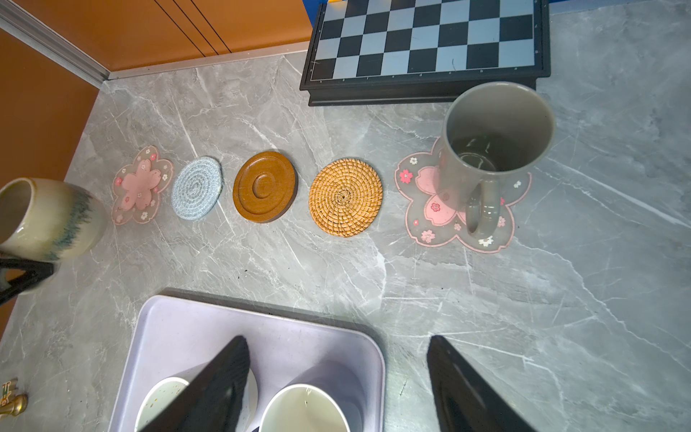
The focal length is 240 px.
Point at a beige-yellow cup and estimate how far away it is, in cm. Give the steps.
Position in the image: (54, 219)
Endpoints: (50, 261), (56, 181)
Size in the image = √((56 - 50)² + (261 - 181)²) = 80 px
Real size ≈ 9.5 cm
Distance from the camera = focal length · real size / size in the image = 240 · 9.5 / 80 = 28.5 cm
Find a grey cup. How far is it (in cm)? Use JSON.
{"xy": [497, 131], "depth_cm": 24.5}
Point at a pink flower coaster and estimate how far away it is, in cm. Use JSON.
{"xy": [142, 179], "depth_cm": 47.3}
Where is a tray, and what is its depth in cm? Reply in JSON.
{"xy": [183, 330], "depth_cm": 36.2}
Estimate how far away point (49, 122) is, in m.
0.546
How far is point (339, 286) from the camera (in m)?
0.317
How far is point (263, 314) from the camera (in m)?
0.320
